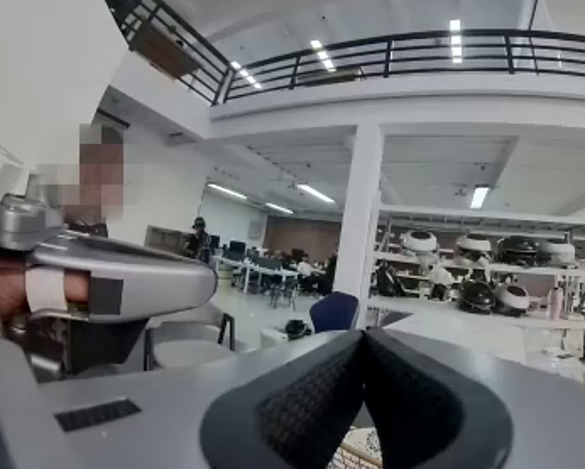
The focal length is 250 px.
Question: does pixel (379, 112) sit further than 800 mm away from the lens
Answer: Yep

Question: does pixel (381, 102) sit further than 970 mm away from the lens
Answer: Yep

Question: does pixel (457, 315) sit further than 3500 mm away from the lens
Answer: Nope

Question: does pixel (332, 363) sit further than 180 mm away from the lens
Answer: Nope

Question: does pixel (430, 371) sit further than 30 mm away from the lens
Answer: Yep

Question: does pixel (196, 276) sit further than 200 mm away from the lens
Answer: Nope

